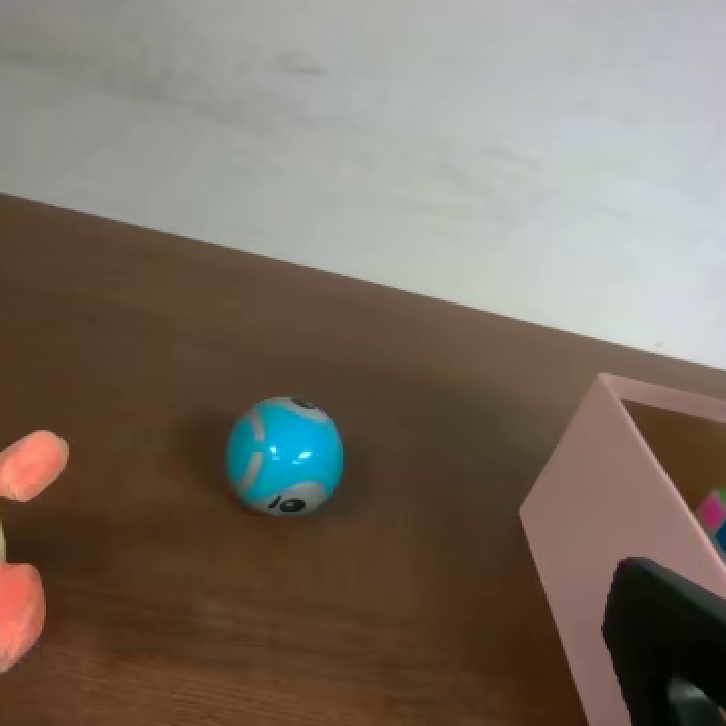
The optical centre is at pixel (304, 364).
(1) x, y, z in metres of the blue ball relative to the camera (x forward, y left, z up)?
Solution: (0.310, 0.009, -0.045)
